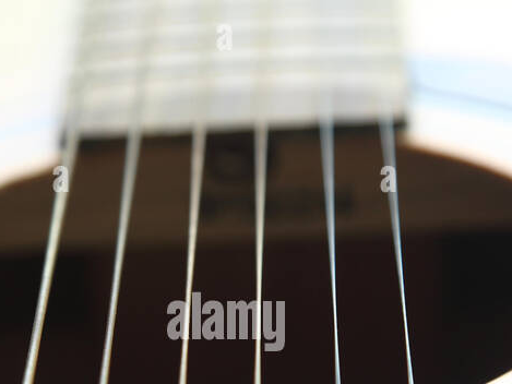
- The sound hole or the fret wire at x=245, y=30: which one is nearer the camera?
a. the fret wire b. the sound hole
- b
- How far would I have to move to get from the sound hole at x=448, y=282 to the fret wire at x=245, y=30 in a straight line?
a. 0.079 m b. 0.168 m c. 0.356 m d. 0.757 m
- a
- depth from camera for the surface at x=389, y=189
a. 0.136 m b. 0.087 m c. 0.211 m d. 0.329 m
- d
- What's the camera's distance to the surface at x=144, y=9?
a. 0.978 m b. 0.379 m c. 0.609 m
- b
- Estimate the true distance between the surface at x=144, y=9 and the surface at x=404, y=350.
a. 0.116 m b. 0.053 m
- a
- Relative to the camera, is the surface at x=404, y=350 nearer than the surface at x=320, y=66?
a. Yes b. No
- a
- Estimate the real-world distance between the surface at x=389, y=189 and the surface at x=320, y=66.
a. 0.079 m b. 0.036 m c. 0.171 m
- b
